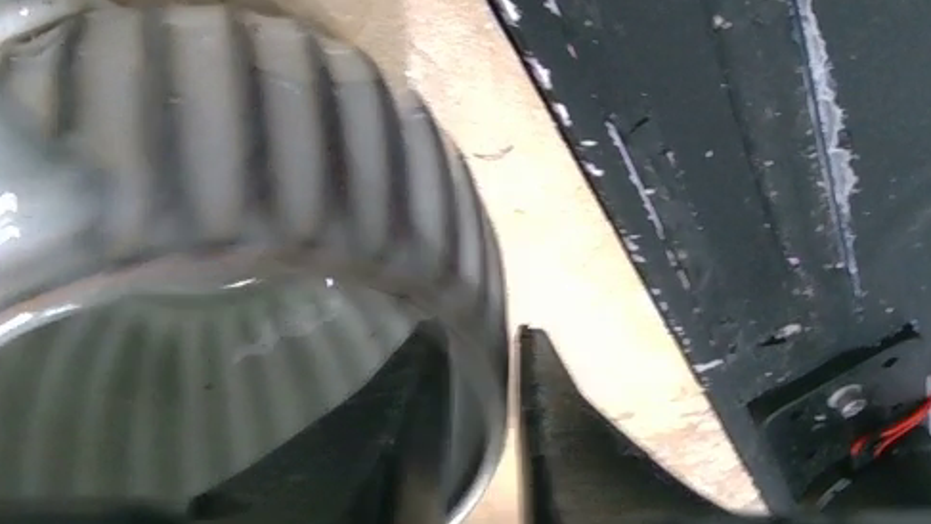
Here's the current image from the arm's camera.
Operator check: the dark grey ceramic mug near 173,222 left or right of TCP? left
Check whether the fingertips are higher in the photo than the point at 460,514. yes
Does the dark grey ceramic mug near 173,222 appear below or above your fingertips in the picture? above
